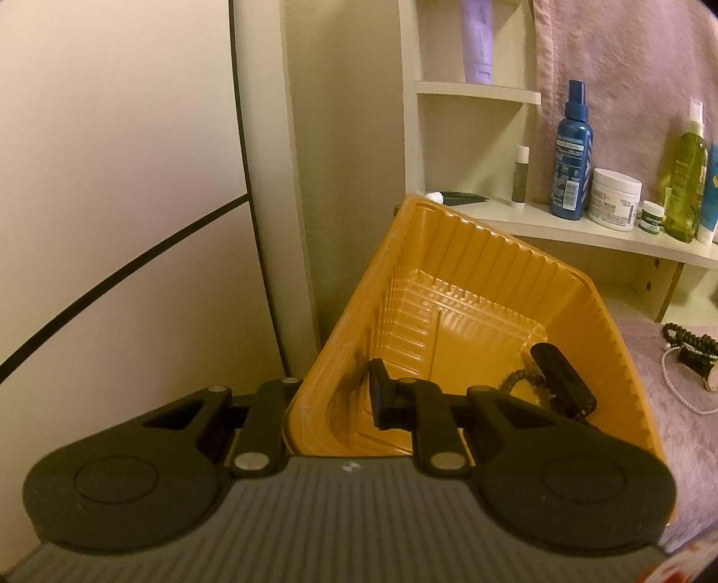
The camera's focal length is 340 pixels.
<question>How far back from the lens is pixel x=298, y=61?
A: 51.5 cm B: 35.7 cm</question>
<answer>B: 35.7 cm</answer>
<question>How far back from the lens is pixel x=337, y=367?
A: 11.9 cm B: 7.9 cm</question>
<answer>A: 11.9 cm</answer>
<question>How far back from the lens is pixel x=528, y=57?
A: 27.9 cm B: 17.5 cm</question>
<answer>A: 27.9 cm</answer>
